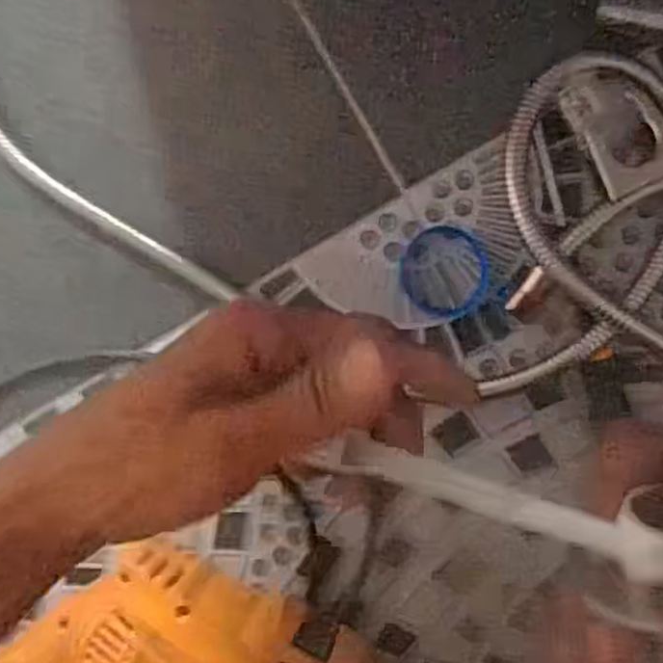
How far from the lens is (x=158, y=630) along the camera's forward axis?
38.3cm

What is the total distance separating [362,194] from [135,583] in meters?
0.236

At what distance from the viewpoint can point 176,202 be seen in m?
0.419

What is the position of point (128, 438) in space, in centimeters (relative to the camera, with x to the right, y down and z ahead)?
(-5.7, 3.1, 22.0)

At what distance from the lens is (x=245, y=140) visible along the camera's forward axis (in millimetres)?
412

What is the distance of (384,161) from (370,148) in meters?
0.010

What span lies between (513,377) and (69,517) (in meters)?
0.250

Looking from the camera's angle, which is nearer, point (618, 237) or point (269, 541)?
point (618, 237)

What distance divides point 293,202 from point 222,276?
57 mm

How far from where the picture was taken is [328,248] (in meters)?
0.409

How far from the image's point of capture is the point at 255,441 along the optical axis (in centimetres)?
22.1

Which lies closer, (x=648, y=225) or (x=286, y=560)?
(x=648, y=225)

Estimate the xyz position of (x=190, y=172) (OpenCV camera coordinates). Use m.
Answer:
(-0.077, -0.089, 0.418)

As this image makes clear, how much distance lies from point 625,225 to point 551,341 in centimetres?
7.6

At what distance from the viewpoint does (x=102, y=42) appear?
0.415 metres

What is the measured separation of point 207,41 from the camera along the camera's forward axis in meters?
0.407

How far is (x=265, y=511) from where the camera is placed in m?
0.435

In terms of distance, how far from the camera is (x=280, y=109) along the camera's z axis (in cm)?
40.7

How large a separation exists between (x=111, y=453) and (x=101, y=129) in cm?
25.5

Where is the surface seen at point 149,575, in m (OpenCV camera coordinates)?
(-0.091, 0.124, 0.392)
